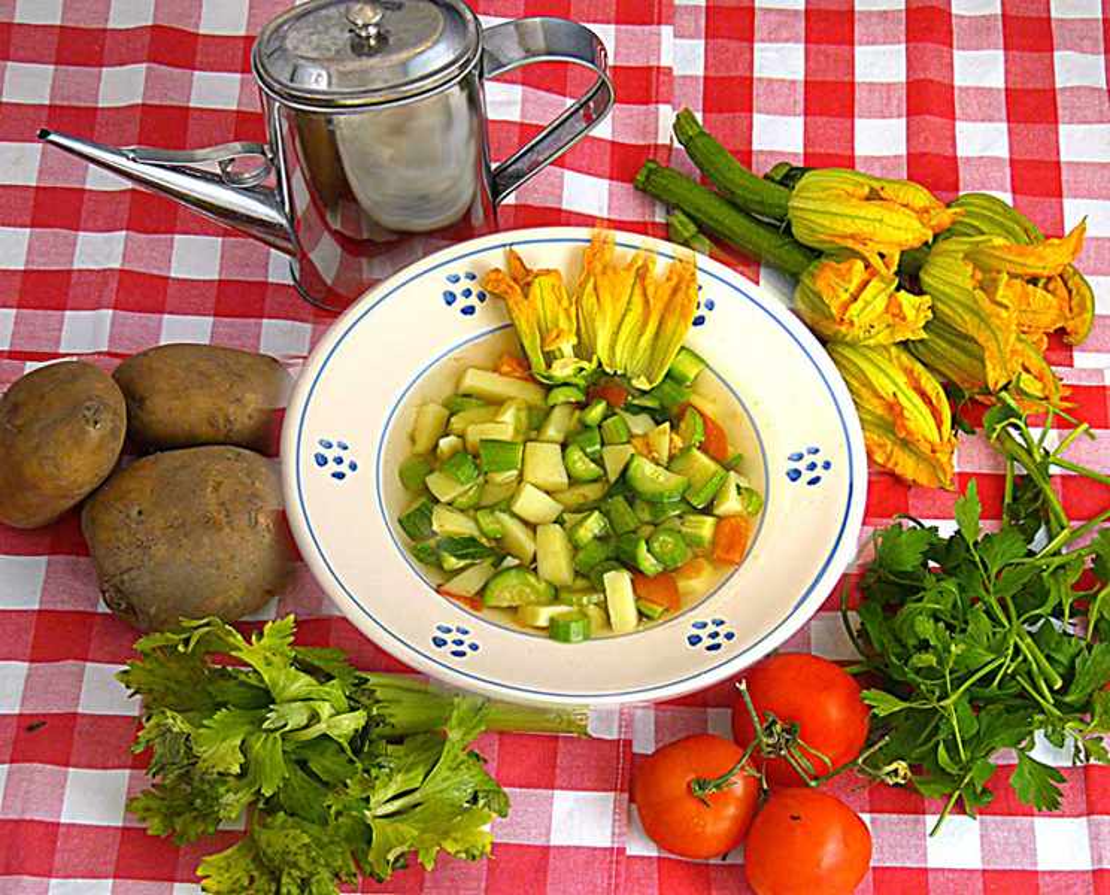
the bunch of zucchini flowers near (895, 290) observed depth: 96.5 cm
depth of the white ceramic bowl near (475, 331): 92.4 cm
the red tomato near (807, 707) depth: 84.8 cm
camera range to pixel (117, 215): 103.3 cm
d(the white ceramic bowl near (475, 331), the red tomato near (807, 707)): 24.7 cm
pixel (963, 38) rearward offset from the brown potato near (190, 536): 24.6 cm
